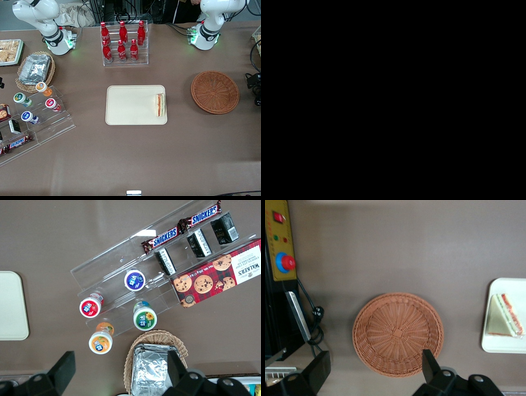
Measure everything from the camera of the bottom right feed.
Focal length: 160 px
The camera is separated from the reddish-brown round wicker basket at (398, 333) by 54.4 cm.
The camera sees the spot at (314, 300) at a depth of 54.1 cm.
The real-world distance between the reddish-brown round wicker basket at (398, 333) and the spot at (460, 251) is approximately 33.7 cm.
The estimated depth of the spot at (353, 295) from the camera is 53.7 cm.
